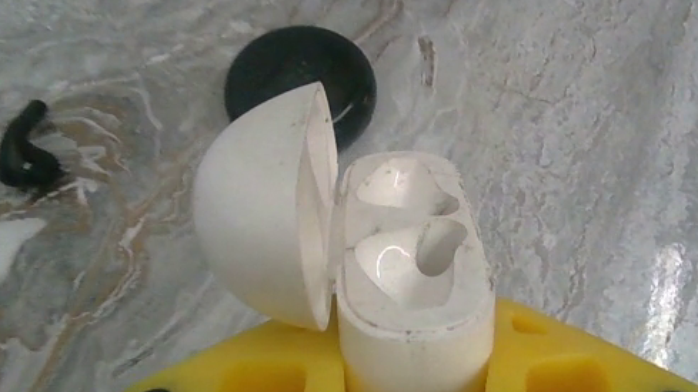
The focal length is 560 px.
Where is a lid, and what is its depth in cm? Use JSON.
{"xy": [263, 197], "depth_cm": 6.5}
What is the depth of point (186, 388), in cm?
6.3
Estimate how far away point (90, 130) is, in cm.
18.5
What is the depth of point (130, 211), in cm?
17.1
